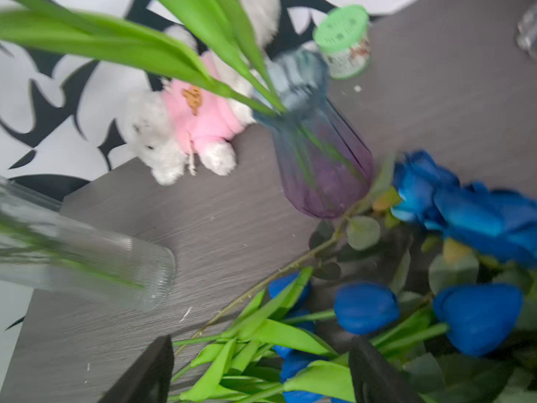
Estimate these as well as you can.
With the picture turned half a revolution, where would the gripper lie relative to the dark-blue bloom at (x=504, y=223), right or left?
Answer:
right
To grab the dark-blue bloom, should the gripper head right or left in the camera's view?
Answer:
right
